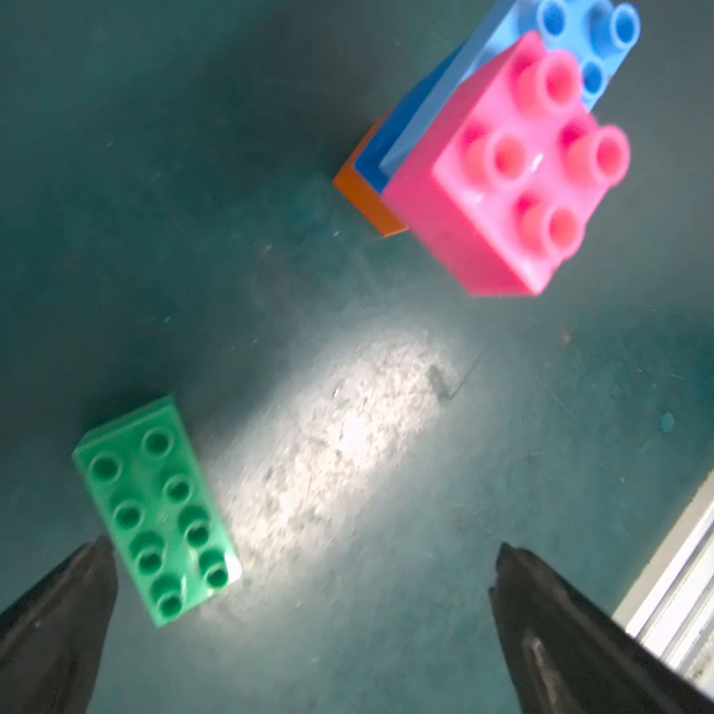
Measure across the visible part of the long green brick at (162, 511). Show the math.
Physical span ≈ 6.2 cm
Edge pixels: (117, 419), (206, 599)
Span in the image = √((206 - 117)² + (599 - 419)²) = 201 px
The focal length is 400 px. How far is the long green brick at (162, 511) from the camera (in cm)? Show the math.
Distance from the camera = focal length × physical span / span in the image = 400 × 6.2 / 201 = 12.3 cm
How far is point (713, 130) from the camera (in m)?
0.226
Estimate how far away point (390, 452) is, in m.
0.175
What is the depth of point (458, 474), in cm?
18.8
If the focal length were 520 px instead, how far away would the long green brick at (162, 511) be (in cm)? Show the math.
Distance from the camera = focal length × physical span / span in the image = 520 × 6.2 / 201 = 16.0 cm
